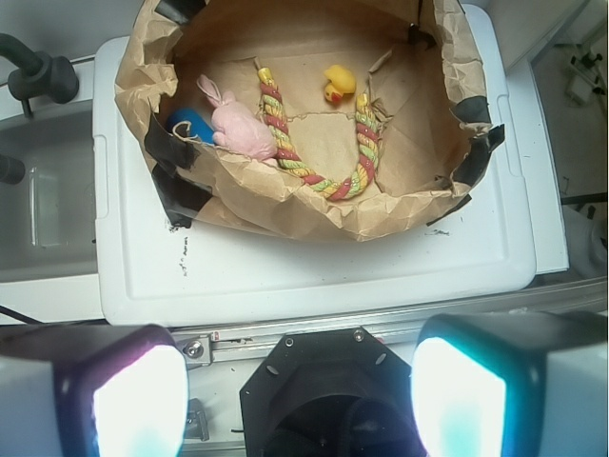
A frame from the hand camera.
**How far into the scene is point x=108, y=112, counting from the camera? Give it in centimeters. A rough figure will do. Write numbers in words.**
Thirty-one centimetres.

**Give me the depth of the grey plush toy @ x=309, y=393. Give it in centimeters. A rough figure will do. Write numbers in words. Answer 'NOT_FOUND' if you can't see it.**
NOT_FOUND

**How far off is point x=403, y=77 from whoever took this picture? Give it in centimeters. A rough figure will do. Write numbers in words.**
Twenty-nine centimetres.

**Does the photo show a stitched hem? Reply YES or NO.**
NO.

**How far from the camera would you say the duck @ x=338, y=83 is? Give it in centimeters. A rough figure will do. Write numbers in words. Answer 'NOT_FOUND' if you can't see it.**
Twenty-eight centimetres.

